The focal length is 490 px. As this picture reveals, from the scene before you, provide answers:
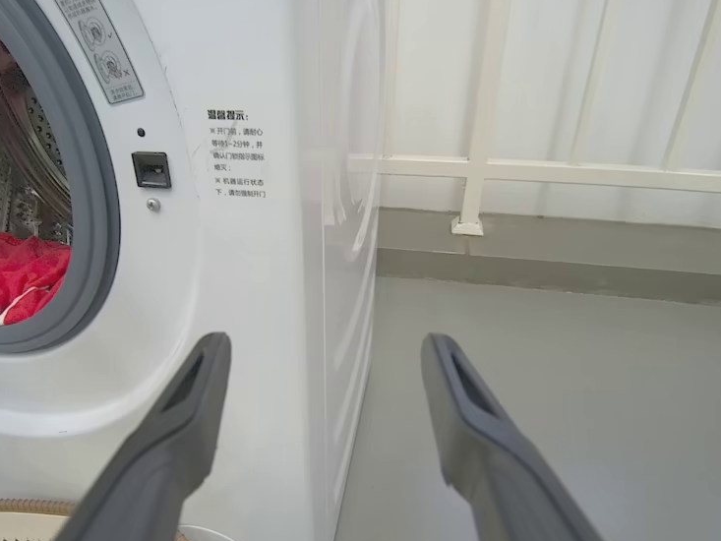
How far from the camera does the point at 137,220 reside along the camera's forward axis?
0.288 metres

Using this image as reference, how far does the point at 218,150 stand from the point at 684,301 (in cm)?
100.5

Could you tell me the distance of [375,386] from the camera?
74.2cm

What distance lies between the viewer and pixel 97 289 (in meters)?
0.318

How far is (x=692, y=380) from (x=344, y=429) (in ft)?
1.945

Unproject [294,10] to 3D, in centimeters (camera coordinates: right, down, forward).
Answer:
(-2.9, -11.6, 21.1)

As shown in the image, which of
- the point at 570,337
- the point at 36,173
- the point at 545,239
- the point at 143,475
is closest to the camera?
the point at 143,475

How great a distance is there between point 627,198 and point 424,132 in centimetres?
46.9

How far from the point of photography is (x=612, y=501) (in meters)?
0.593

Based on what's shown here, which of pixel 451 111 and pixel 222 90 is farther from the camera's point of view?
pixel 451 111

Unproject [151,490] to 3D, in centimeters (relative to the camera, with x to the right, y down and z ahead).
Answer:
(-2.8, 2.9, 6.2)

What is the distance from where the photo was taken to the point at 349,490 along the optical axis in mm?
580

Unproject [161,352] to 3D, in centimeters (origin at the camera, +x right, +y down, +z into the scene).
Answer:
(-14.2, 5.9, 33.3)

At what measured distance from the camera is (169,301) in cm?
31.2

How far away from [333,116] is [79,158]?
6.19 inches

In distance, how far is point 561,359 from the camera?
81.5 cm

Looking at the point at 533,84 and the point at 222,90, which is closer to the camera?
the point at 222,90

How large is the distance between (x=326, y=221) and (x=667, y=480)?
58.2cm

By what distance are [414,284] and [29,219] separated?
68.9cm

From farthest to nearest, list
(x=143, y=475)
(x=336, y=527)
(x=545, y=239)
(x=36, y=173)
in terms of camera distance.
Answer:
(x=545, y=239), (x=36, y=173), (x=336, y=527), (x=143, y=475)

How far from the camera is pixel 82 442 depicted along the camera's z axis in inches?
14.74

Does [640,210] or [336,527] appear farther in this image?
[640,210]

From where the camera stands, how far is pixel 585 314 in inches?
36.34
